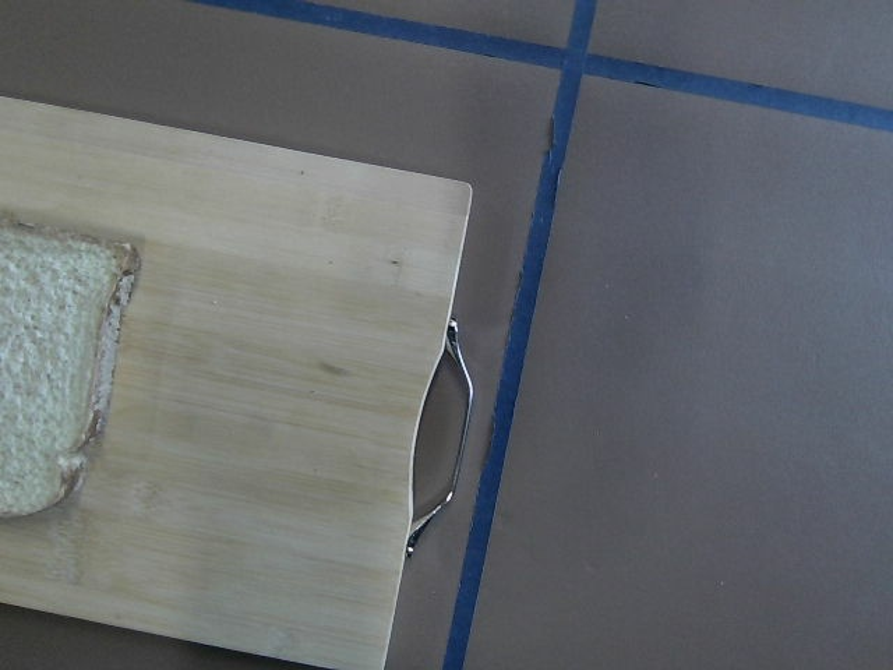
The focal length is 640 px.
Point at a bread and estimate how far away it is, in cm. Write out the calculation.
Pixel: (66, 282)
Opposite edges: (69, 233), (69, 493)
Apparent size = 493 - 233 = 260 px
Physical size: about 12.5 cm
Depth = focal length * physical size / apparent size = 640 * 12.5 / 260 = 30.8 cm
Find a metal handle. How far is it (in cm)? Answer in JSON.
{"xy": [451, 348], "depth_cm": 31.8}
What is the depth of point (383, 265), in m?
0.310
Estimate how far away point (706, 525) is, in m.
0.319
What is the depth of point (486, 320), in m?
0.319
